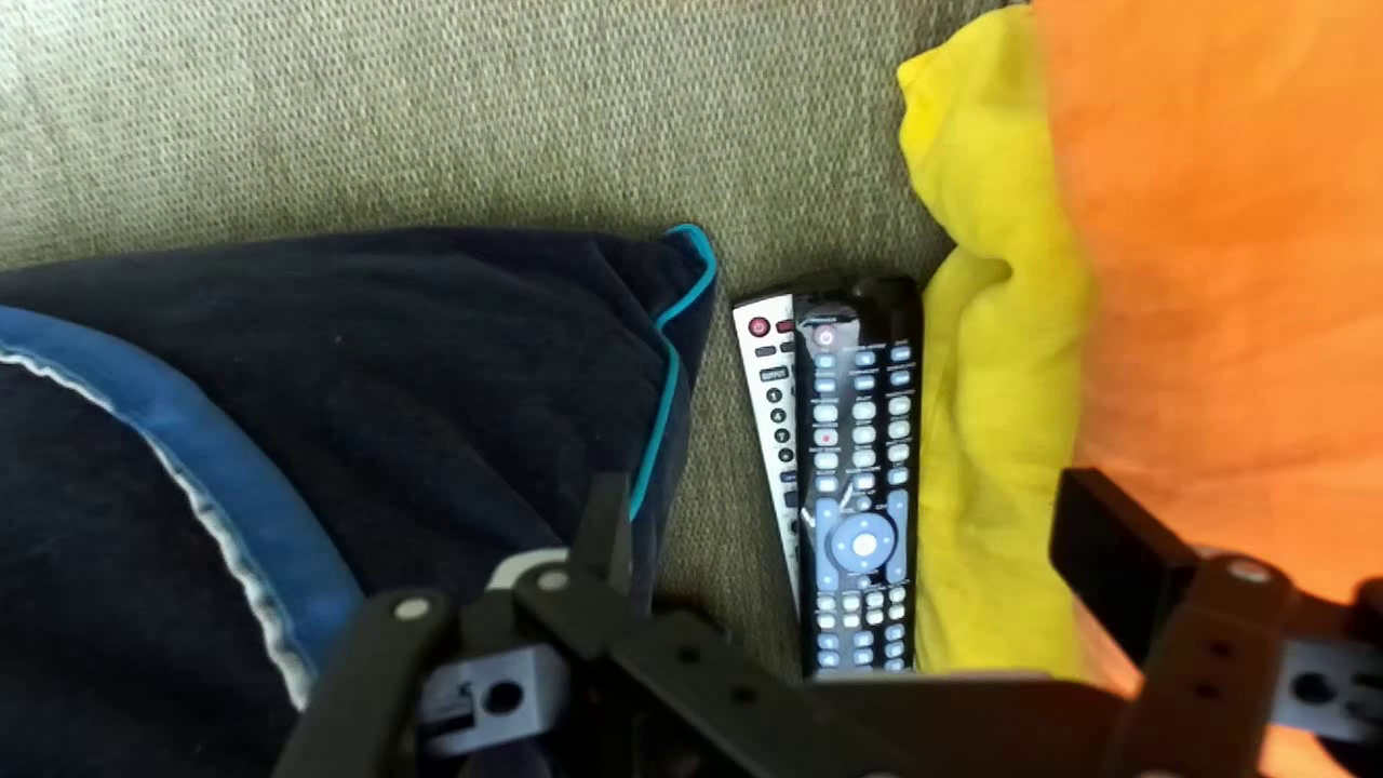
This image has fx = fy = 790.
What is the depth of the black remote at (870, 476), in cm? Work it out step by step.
Real span ≈ 4.7 cm
Edge pixels: (799, 478), (919, 475)
Span in pixels = √((919 − 799)² + (478 − 475)²) = 120 px
Distance = focal length × real span / span in pixels = 790 × 4.7 / 120 = 30.9 cm
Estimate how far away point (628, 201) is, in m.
0.305
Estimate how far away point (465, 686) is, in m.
0.111
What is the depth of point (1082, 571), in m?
0.149
